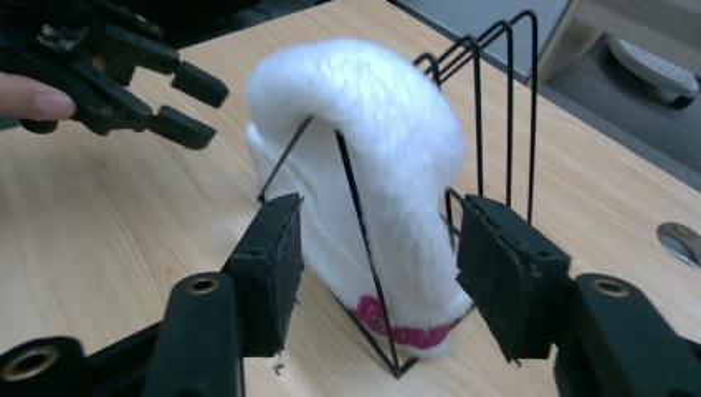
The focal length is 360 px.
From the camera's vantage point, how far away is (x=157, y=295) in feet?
0.899

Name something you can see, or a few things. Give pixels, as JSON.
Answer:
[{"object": "sock", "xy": [364, 108]}]

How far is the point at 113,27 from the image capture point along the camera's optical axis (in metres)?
0.248

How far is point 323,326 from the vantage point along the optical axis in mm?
270

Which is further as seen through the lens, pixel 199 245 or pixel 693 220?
pixel 693 220

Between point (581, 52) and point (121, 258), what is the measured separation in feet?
6.244

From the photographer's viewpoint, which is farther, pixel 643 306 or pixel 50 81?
pixel 50 81

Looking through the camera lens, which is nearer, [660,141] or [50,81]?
[50,81]

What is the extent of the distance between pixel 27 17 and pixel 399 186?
0.764 ft

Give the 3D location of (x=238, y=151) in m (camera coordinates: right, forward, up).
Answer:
(-0.114, 0.368, 0.048)

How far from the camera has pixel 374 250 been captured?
0.191 m

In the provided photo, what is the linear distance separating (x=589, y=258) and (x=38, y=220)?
48.4 centimetres

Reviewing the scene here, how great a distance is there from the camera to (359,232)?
0.215 meters

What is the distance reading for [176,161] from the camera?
354 millimetres

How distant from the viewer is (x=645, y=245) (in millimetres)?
336

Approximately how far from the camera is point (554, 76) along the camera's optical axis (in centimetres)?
152.4

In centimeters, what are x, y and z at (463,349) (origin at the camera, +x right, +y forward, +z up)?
(8.6, 26.9, -11.4)

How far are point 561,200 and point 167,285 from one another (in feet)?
1.217
